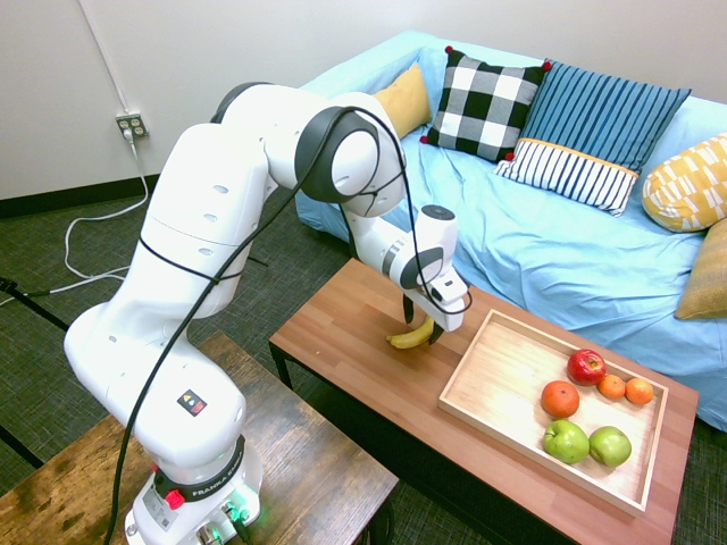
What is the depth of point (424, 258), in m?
0.84
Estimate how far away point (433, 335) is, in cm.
105.8
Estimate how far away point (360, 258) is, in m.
0.91
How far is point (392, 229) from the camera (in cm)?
89.7
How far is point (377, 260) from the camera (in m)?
0.88
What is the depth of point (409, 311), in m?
1.11
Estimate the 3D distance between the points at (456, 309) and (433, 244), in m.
0.17
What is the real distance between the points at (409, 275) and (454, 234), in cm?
13.8
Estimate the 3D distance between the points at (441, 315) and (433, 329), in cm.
7.4
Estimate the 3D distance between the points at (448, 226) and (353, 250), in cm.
19.0
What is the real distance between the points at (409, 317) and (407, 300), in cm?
5.1
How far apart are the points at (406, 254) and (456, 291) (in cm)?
16.5
